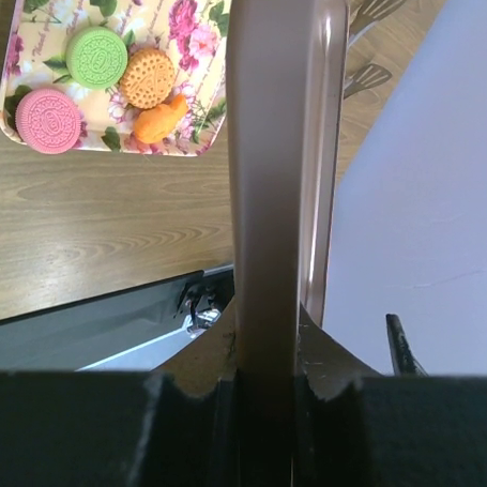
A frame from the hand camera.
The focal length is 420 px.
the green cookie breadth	4.4 centimeters
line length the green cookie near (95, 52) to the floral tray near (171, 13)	7.3 centimeters
